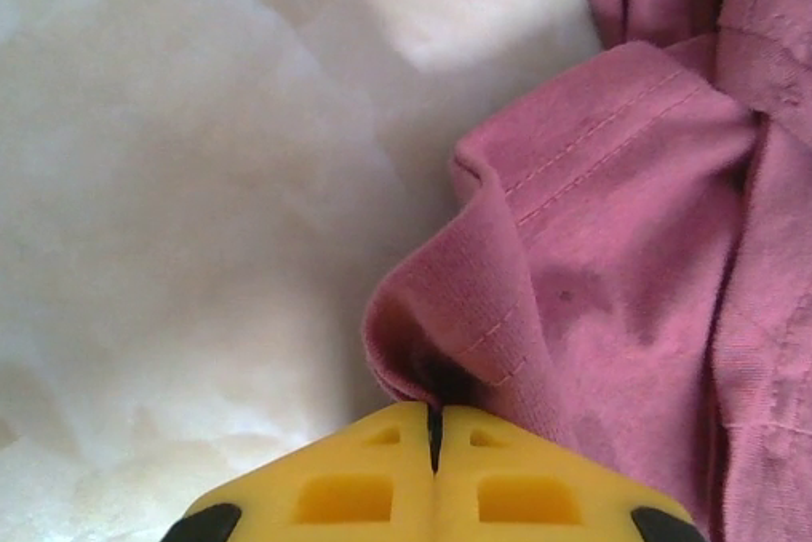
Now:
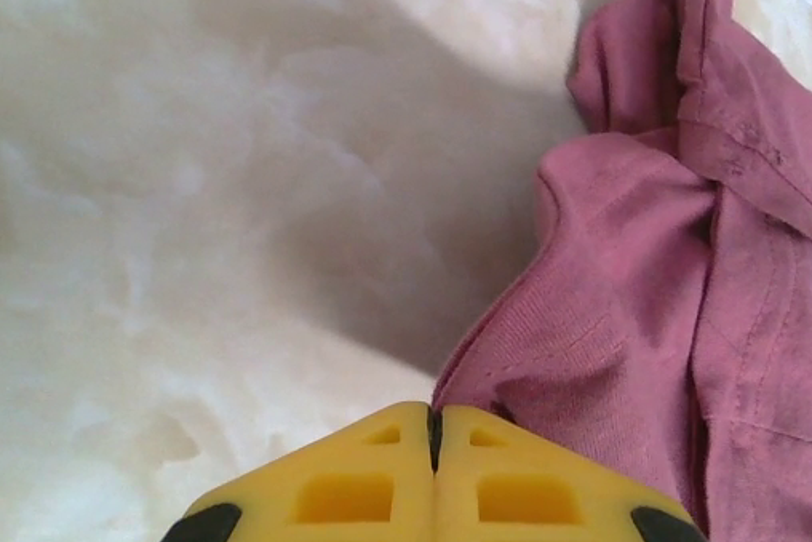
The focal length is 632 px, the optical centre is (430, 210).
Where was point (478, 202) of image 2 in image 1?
[451, 98]
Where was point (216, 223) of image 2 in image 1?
[44, 98]
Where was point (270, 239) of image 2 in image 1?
[137, 129]
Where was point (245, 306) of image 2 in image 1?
[94, 228]
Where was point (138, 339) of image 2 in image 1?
out of view
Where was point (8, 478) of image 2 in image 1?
out of view
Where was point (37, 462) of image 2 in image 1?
out of view
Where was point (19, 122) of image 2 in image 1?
out of view
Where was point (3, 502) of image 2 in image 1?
out of view
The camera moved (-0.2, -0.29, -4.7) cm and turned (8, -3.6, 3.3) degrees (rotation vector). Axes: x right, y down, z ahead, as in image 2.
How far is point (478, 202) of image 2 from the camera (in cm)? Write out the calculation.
In image 1: (451, 98)
Lens distortion: small
Corrected for the turn = (451, 98) rotated by (-8, 3.6, -3.3) degrees = (486, 185)
Shift in y = 185 - 202 = -17 px
Pixels from centre = 185 - 210 = -25 px
Depth = (focal length × move down - pixels from centre × move ahead) / shift = (632 × (-0.29) - (-25) × (-4.7)) / (-17) = (-183.28 - 117.5) / (-17) = -300.78 / (-17) = 17.7 cm
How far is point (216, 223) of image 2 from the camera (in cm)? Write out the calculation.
In image 1: (44, 98)
Lens distortion: small
Corrected for the turn = (44, 98) rotated by (-8, 3.6, -3.3) degrees = (98, 210)
Shift in x = 98 - 216 = -118 px
Pixels from centre = 98 - 430 = -332 px
Depth = (focal length × move right - pixels from centre × move ahead) / shift = (632 × (-0.2) - (-332) × (-4.7)) / (-118) = (-126.4 - 1560.4) / (-118) = -1686.8 / (-118) = 14.3 cm
